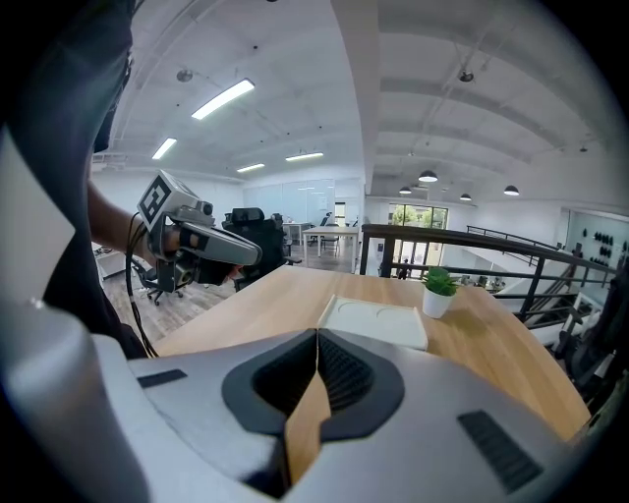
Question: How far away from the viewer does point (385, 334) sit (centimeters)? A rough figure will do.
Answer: Maybe 29 cm.

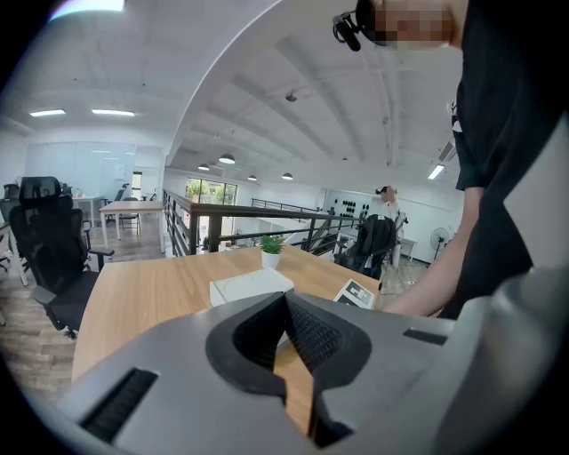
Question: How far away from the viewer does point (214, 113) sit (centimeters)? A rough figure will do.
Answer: Maybe 274 cm.

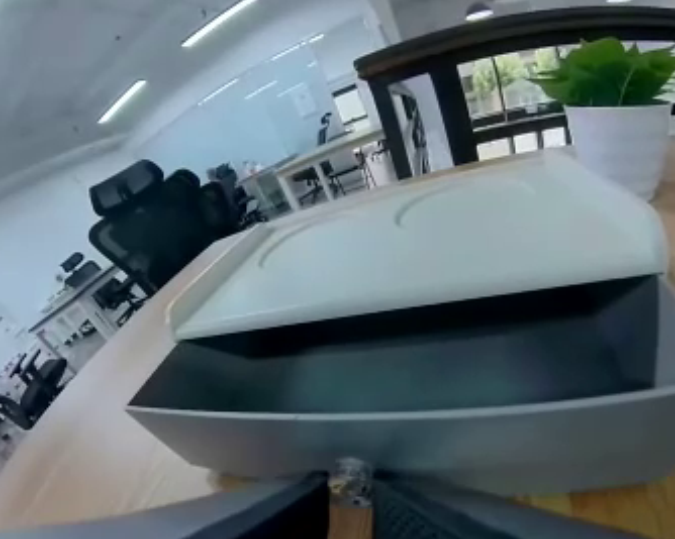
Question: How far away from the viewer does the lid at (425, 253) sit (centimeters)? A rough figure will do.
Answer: Maybe 14 cm.

